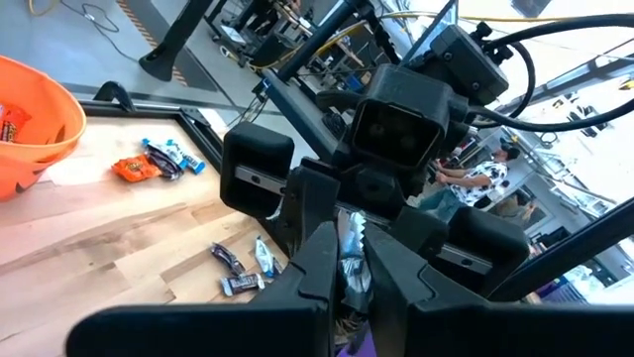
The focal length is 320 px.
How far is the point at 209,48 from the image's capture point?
3931 mm

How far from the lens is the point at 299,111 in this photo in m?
1.074

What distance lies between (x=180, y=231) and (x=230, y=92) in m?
3.185

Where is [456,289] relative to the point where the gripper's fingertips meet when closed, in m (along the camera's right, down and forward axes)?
(0.017, 0.003, -0.045)

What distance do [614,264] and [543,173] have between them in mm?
1166

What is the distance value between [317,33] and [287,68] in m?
0.152

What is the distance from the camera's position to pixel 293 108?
107.3 cm

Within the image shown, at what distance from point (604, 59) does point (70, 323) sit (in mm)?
4416

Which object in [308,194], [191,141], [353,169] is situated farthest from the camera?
[191,141]

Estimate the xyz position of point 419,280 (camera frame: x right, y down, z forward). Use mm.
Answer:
(21, 21, 68)

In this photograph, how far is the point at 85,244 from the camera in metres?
0.412

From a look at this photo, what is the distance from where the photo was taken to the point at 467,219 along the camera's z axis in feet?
0.617

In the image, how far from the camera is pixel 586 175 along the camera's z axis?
361.6cm

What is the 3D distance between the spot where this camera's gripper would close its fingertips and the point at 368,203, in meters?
0.095

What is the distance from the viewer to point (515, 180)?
3.906m

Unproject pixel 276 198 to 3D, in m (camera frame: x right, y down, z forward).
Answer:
(-0.030, 0.012, 0.222)

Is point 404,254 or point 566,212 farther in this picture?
point 566,212

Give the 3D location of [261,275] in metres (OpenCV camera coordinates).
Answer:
(-0.110, 0.176, 0.602)

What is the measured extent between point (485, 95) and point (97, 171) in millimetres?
547

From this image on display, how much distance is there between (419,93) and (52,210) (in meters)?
0.472

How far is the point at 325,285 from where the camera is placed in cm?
6.6

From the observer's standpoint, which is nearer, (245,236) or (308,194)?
(308,194)

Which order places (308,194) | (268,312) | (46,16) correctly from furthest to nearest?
(46,16)
(308,194)
(268,312)

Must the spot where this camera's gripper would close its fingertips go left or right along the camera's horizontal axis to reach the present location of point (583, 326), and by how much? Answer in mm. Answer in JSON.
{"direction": "right", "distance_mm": 19}

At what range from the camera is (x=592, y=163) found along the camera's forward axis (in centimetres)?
357.6

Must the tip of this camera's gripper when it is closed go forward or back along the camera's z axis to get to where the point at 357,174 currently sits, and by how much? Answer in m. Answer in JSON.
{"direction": "forward", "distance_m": 0.088}

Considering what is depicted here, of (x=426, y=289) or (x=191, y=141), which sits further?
(x=191, y=141)
